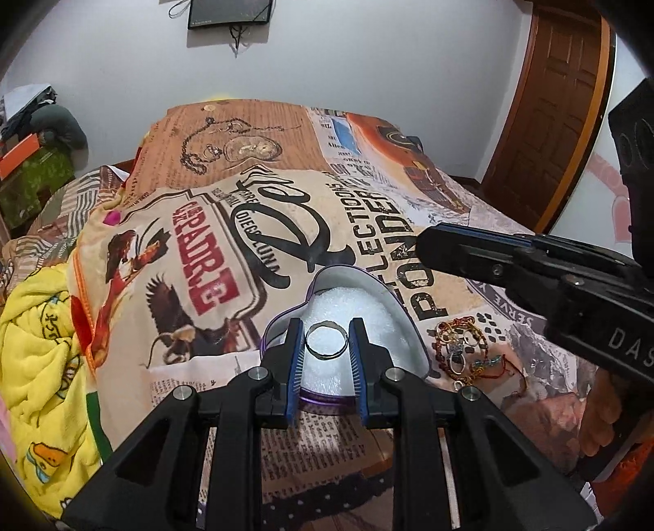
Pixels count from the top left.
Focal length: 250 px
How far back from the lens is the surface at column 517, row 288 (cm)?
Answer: 6.6 cm
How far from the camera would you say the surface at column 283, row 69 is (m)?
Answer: 1.011 m
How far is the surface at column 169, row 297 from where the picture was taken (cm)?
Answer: 17.4 cm
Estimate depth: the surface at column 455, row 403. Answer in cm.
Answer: 6.4 cm
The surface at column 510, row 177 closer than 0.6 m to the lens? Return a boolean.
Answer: false
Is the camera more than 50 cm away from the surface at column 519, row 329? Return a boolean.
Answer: false
